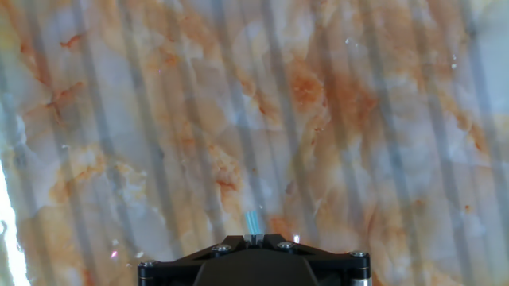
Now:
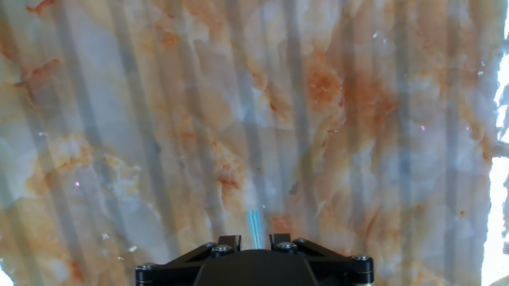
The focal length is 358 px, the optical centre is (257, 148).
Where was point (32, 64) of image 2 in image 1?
[60, 88]
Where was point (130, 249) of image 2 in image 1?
[137, 255]
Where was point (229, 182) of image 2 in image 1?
[227, 183]
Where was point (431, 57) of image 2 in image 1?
[403, 55]
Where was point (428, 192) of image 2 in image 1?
[425, 186]
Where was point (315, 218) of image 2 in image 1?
[313, 218]
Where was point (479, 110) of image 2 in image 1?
[460, 100]
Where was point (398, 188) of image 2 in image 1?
[392, 183]
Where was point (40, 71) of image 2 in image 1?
[67, 92]
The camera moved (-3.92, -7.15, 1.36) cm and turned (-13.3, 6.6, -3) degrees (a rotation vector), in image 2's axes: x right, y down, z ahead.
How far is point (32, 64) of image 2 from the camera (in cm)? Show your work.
Same point in image 1: (60, 88)
Lens distortion: small
With the camera's turn undone = (60, 88) rotated by (13.3, -6.6, 3) degrees = (-10, -25)
Shift in y = -25 - 64 = -89 px
Pixels from centre = -25 - 148 = -173 px
Depth = (focal length * move down - pixels from centre * move ahead) / shift = (358 * (-7.15) - (-173) * 1.36) / (-89) = (-2559.7 - (-235.28)) / (-89) = -2324.42 / (-89) = 26.1 cm
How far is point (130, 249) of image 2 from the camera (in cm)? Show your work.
Same point in image 1: (137, 255)
Lens distortion: small
With the camera's turn undone = (137, 255) rotated by (13.3, -6.6, 3) degrees = (91, 164)
Shift in y = 164 - 249 = -85 px
Pixels from centre = 164 - 148 = 16 px
Depth = (focal length * move down - pixels from centre * move ahead) / shift = (358 * (-7.15) - 16 * 1.36) / (-85) = (-2559.7 - 21.76) / (-85) = -2581.46 / (-85) = 30.4 cm
